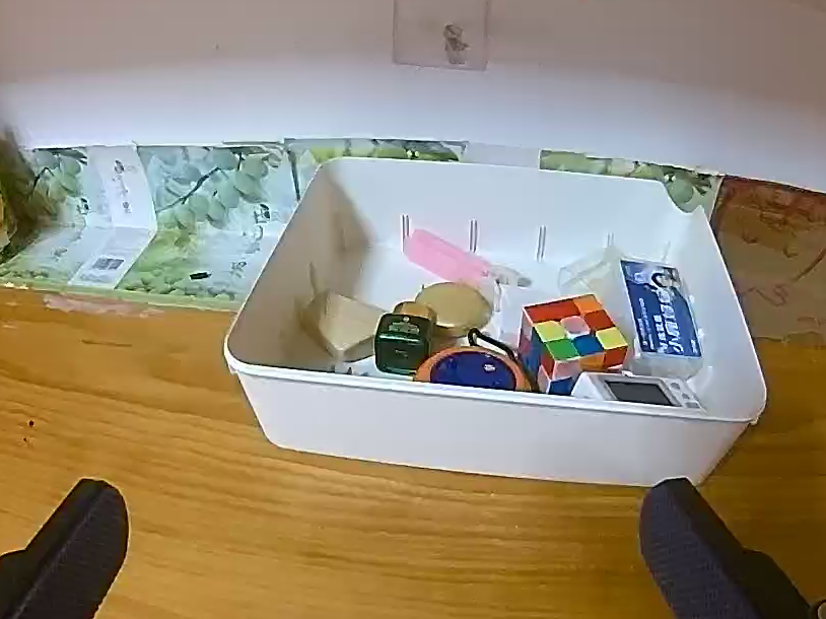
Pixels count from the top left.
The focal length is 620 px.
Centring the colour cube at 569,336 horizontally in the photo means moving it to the left.
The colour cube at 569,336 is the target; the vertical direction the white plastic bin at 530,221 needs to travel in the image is down.
